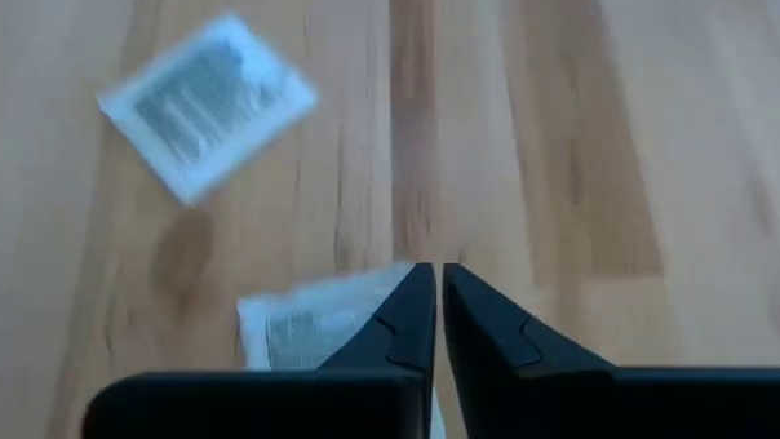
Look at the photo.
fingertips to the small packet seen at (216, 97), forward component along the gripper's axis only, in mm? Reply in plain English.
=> Depth-wise, along the approach, the small packet seen at (216, 97) lies in front of the fingers by 56 millimetres.
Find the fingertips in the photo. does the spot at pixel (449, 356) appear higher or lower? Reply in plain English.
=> The spot at pixel (449, 356) is lower in the photo.
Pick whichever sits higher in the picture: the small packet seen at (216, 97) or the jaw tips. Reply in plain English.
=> The small packet seen at (216, 97) is higher in the picture.
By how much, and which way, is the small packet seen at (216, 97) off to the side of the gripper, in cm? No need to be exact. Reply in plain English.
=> The left-right offset of the small packet seen at (216, 97) with respect to the end effector is 8 centimetres left.
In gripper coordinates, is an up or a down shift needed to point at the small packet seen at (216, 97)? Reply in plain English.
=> To aim directly at the small packet seen at (216, 97), the end effector must shift, in its own frame, up.
